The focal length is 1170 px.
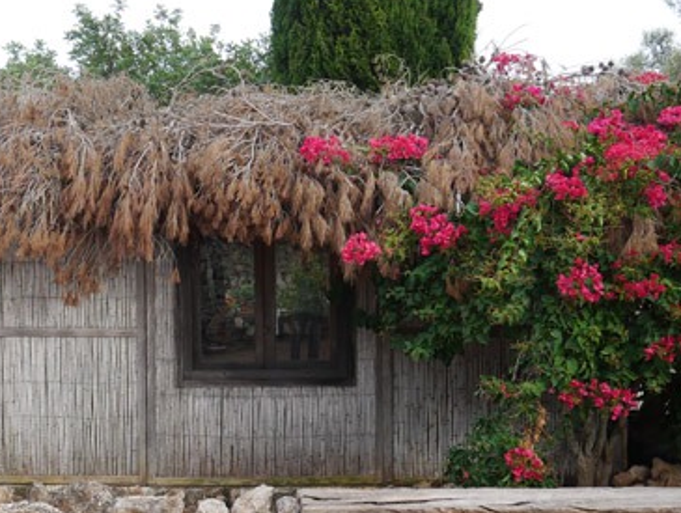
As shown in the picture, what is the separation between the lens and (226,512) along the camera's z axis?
746 cm

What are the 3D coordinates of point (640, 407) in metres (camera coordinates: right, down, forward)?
(2.15, 1.09, 8.49)

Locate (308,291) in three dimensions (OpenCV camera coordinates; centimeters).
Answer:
(-22, 25, 810)

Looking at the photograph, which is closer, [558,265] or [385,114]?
[558,265]

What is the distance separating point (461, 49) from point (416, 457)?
514cm

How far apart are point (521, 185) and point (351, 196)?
1096 millimetres

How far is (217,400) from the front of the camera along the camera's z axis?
7987 millimetres

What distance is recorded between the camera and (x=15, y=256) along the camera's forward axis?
7.83m

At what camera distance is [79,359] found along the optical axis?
7986 mm

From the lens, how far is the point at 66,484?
26.0 feet

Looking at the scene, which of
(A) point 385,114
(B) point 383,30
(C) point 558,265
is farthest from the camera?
(B) point 383,30

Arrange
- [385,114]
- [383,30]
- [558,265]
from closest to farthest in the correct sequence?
[558,265], [385,114], [383,30]

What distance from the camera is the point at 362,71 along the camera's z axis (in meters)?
11.3

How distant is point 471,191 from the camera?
720 centimetres

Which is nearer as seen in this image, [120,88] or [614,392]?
[614,392]

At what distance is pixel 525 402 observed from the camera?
6.77 meters

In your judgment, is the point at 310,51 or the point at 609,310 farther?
the point at 310,51

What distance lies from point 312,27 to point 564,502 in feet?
22.4

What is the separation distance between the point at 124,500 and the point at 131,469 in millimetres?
558

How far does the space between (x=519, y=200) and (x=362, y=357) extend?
188cm

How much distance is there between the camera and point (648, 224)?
667 centimetres

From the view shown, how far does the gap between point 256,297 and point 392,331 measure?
0.99 meters

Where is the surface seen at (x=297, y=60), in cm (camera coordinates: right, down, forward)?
(-43, -192, 1162)
